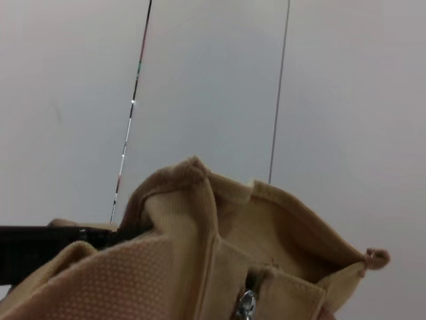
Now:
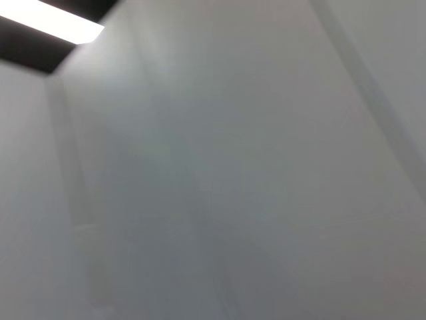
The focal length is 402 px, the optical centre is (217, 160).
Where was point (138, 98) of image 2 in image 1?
out of view
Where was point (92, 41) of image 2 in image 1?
out of view
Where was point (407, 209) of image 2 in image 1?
out of view
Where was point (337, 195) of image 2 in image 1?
out of view
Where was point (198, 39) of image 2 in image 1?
out of view
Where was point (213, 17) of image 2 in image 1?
out of view
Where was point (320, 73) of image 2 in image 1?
out of view
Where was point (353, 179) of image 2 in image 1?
out of view
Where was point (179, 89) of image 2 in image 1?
out of view
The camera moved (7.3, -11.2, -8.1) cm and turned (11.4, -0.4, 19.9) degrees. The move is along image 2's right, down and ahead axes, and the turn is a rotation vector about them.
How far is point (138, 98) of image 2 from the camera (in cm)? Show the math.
Same point in image 1: out of view, so can't triangulate
Estimated depth ≈ 69.8 cm
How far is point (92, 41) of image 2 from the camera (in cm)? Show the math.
Same point in image 1: out of view, so can't triangulate
Estimated depth ≈ 79.0 cm
